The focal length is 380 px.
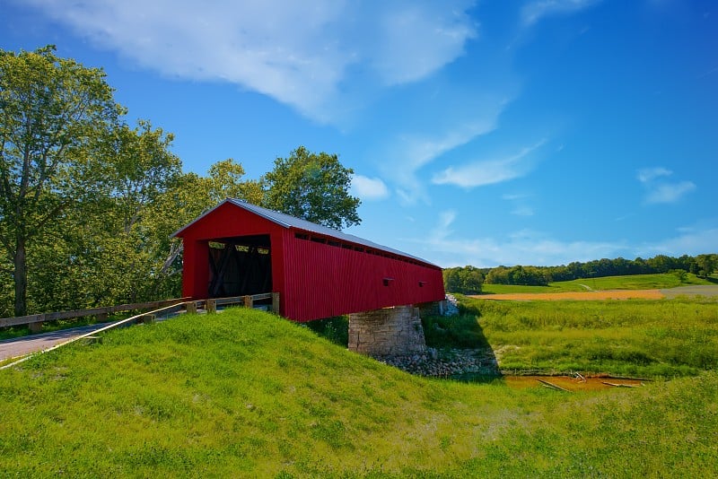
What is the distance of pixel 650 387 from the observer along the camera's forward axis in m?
13.1

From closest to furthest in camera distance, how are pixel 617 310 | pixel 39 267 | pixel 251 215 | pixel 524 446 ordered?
pixel 524 446 < pixel 251 215 < pixel 39 267 < pixel 617 310

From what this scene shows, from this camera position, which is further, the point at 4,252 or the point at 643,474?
the point at 4,252

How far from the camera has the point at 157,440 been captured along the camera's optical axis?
607 cm

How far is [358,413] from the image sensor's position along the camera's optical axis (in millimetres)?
9703

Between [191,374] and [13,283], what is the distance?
19.3 metres

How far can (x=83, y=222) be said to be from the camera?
21.1 metres

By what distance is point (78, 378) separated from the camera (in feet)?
23.2

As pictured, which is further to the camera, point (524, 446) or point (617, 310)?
point (617, 310)

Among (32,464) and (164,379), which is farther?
(164,379)

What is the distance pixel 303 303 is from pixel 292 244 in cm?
247

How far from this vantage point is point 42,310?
66.7ft

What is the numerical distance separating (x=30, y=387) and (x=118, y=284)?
741 inches

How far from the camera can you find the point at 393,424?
9938 mm

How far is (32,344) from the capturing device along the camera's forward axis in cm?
1055

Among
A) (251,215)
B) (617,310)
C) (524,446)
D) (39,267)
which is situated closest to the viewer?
(524,446)

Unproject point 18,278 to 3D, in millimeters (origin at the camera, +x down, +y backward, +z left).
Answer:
(1900, -18516, 16575)

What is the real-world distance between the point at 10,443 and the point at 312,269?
37.3 ft

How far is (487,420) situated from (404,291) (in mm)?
14881

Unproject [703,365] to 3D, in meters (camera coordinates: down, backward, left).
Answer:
(7.50, -22.62, -20.47)

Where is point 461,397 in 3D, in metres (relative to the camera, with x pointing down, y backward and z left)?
(6.11, -14.66, -3.96)

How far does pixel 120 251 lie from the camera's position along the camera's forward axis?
2339cm

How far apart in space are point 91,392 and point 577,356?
91.1 feet
